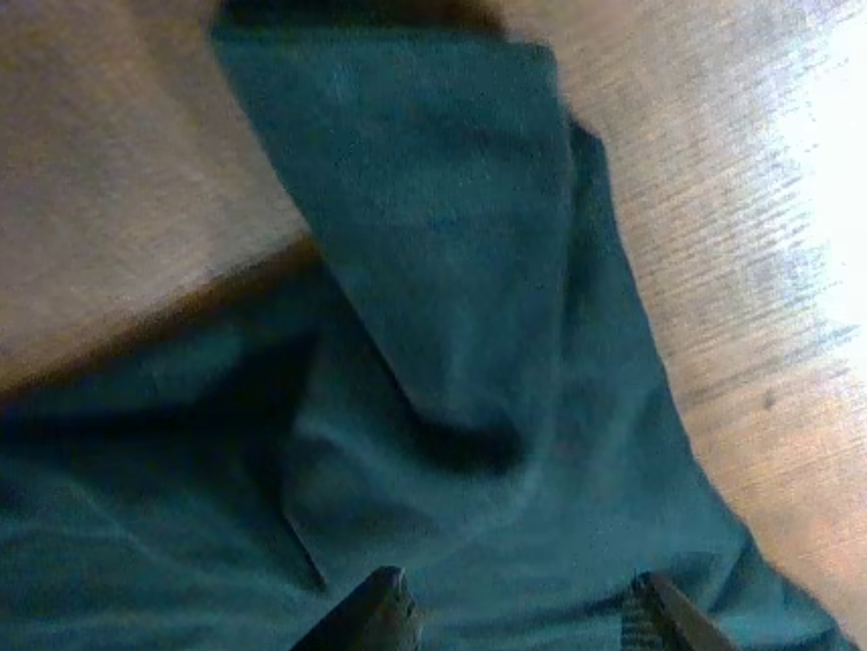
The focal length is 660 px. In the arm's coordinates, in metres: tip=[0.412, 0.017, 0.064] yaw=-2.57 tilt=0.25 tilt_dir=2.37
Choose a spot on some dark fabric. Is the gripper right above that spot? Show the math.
Dark fabric: at (410, 416)
Spot straight below the gripper: (504, 350)
Offset right in the image ~ -0.022 m
Offset up in the image ~ -0.020 m
Image right, in the arm's axes = (cos(yaw), sin(yaw)) = (cos(-2.57), sin(-2.57)) = (-0.841, -0.541)
Image up, in the arm's axes = (-sin(yaw), cos(yaw)) = (0.541, -0.841)
Move = offset right * image right + offset up * image up = -0.022 * (-0.841, -0.541) + (-0.020) * (0.541, -0.841) = (0.008, 0.029) m
Goal = tip + move = (0.412, 0.017) + (0.008, 0.029) = (0.420, 0.046) m
Length of the move = sqrt(0.008**2 + 0.029**2) = 0.030 m
Lined up (within 0.02 m)? 0.030 >= 0.02, so no
